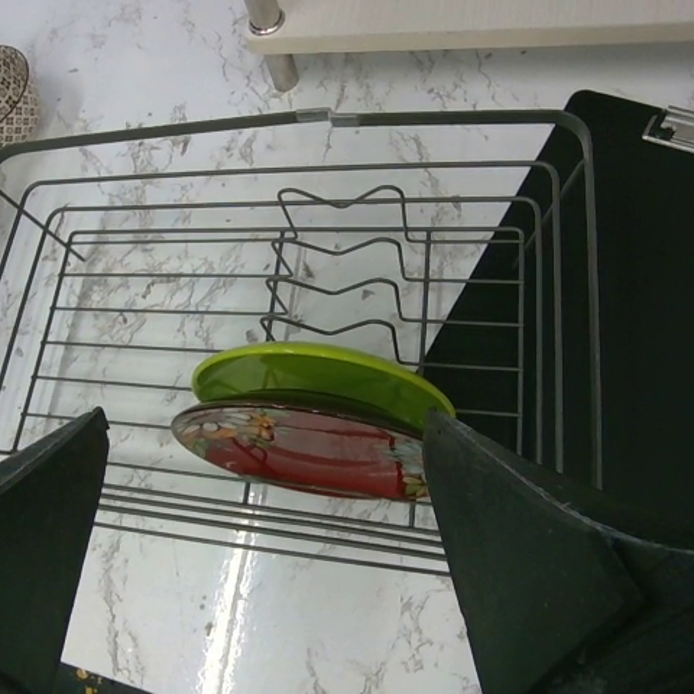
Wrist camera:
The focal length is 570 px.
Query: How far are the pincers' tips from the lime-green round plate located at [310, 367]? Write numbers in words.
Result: twelve centimetres
